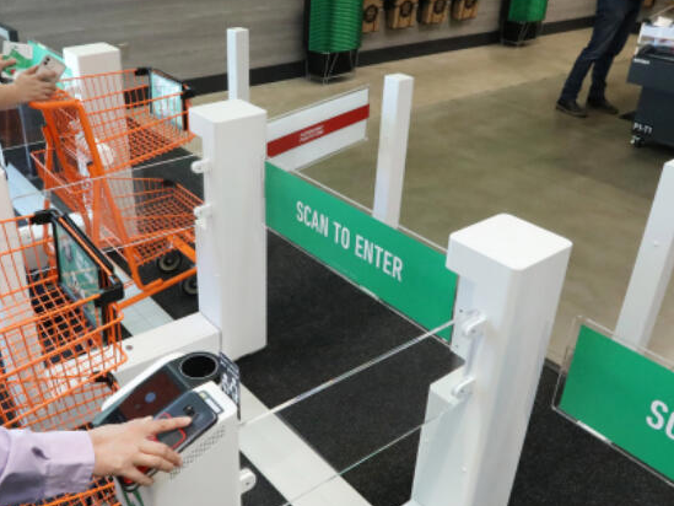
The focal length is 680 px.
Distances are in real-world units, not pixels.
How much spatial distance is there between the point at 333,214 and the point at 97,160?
3.27 feet

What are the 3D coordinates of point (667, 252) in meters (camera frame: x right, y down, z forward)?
(1.05, 0.00, 2.29)

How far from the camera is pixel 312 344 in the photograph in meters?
2.94

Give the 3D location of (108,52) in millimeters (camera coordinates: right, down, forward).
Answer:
(-1090, -951, 3109)

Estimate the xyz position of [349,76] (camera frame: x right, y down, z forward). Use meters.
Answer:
(0.10, -1.78, 6.87)

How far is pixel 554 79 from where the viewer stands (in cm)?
721

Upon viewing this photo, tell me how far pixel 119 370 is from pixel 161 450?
4.35ft

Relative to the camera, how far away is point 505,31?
851 centimetres

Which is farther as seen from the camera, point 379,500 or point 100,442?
point 379,500

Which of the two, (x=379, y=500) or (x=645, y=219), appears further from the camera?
(x=645, y=219)

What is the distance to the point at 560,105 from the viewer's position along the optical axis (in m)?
6.19

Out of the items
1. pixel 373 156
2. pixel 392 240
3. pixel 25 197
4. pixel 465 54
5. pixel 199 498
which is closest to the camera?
pixel 199 498

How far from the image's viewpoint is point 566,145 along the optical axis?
5.42m

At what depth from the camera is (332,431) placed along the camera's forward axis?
2.47 metres

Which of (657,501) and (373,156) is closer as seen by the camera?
(657,501)

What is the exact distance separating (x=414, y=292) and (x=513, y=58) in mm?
6694

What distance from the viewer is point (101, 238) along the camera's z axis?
9.09ft

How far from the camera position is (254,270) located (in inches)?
104

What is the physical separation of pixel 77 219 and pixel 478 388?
2.11 metres

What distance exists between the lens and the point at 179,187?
10.2ft

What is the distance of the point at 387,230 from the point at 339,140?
1.37m

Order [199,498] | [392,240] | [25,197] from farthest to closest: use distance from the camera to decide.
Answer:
[25,197] > [392,240] > [199,498]

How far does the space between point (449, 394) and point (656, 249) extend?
3.42 feet
